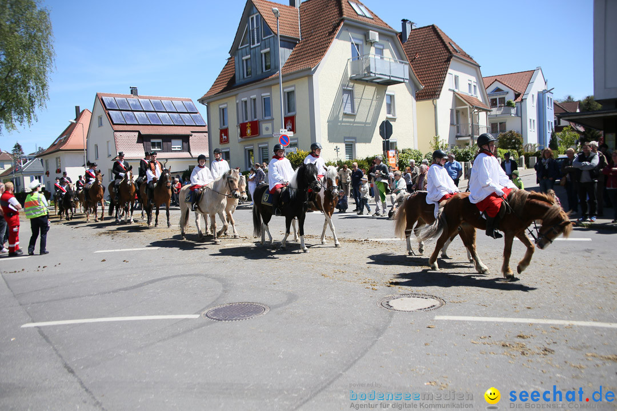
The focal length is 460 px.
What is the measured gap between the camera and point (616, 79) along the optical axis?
17625 millimetres

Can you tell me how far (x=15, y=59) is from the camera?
2611 cm

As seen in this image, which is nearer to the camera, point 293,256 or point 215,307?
point 215,307

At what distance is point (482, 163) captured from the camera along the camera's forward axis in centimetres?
713

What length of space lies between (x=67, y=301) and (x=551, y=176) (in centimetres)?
1454

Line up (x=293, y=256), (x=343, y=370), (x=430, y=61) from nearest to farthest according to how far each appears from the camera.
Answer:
(x=343, y=370) < (x=293, y=256) < (x=430, y=61)

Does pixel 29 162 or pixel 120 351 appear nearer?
pixel 120 351

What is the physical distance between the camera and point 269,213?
11.0m

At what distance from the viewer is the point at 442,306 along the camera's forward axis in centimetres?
588

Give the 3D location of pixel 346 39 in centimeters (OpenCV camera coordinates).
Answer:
(271, -1184, 3281)

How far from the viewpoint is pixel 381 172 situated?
58.0ft

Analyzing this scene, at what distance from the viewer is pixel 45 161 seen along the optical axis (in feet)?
219

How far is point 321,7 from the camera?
34.5m

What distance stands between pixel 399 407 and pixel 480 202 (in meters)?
4.38

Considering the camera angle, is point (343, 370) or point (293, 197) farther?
point (293, 197)

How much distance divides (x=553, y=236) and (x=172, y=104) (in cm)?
5599

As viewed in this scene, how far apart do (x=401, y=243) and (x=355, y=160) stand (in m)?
18.8

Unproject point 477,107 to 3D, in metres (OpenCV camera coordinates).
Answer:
(16.18, -9.39, 44.06)

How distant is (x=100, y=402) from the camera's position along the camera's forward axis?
3746 millimetres

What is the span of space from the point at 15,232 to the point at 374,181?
1203cm

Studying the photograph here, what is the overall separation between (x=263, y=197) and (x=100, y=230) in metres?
8.94

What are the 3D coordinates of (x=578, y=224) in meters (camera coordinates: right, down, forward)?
(7.27, 0.52, 12.38)

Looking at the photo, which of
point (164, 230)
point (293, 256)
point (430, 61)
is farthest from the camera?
point (430, 61)
